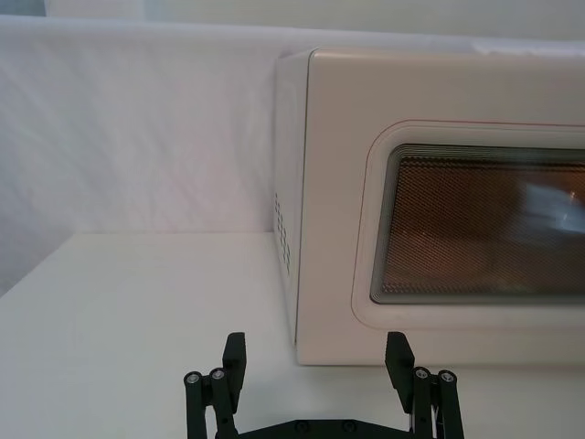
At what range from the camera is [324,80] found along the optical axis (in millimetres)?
215

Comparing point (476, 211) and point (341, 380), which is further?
point (341, 380)

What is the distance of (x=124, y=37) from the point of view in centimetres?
45.3

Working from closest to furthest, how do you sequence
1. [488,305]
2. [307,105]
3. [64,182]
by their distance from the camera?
[307,105] < [488,305] < [64,182]

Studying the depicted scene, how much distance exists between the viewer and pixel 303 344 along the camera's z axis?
11.93 inches

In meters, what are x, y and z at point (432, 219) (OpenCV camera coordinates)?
(0.102, -0.001, 0.270)

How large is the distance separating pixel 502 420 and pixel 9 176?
64.6 cm

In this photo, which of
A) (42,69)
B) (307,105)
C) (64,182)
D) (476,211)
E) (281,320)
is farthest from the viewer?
(64,182)

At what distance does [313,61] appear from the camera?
0.694 feet

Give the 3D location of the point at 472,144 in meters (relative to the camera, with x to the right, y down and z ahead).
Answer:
(0.120, -0.051, 0.245)

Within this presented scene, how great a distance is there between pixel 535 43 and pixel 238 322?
574 millimetres

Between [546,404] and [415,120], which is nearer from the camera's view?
[415,120]

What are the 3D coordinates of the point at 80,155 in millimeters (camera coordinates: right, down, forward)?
(-302, -91, 506)

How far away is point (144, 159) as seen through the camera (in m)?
0.521

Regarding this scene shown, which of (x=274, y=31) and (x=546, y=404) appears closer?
(x=546, y=404)

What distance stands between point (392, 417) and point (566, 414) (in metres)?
0.141

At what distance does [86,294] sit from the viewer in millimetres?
412

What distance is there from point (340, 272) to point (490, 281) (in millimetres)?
132

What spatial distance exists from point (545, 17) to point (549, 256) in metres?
0.542

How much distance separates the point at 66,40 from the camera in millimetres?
446

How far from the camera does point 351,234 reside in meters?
0.262

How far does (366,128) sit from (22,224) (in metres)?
0.550

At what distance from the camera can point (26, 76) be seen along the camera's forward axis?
45.7cm
